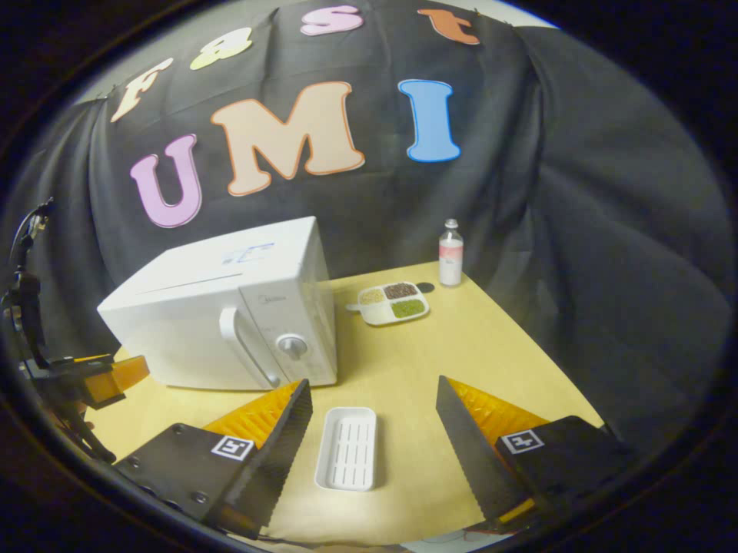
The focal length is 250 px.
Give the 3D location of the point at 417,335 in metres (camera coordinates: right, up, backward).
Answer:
(0.099, -0.134, -0.476)

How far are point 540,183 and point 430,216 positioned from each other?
43.0 centimetres

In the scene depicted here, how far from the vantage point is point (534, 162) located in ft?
1.912

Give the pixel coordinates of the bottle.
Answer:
[451,263]

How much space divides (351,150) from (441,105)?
0.998 feet

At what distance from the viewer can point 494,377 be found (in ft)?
1.115

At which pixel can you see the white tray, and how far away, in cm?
(347,448), 25.2 cm

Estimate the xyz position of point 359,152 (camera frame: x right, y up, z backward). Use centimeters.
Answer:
(-2.4, 36.1, -55.6)

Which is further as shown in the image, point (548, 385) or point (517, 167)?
point (517, 167)

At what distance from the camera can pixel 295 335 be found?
305 mm

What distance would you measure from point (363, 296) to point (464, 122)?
25.11 inches

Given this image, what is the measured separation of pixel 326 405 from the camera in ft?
1.126

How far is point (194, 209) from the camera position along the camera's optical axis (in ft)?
1.768

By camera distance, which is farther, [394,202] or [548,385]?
[394,202]

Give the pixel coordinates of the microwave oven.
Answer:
(223, 308)

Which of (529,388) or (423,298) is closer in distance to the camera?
(529,388)

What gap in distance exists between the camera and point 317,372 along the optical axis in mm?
347

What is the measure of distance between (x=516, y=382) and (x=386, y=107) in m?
0.747

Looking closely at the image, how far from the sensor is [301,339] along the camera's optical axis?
0.310m

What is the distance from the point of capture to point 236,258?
0.327 metres

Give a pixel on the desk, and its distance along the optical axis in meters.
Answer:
(484, 346), 0.412 meters
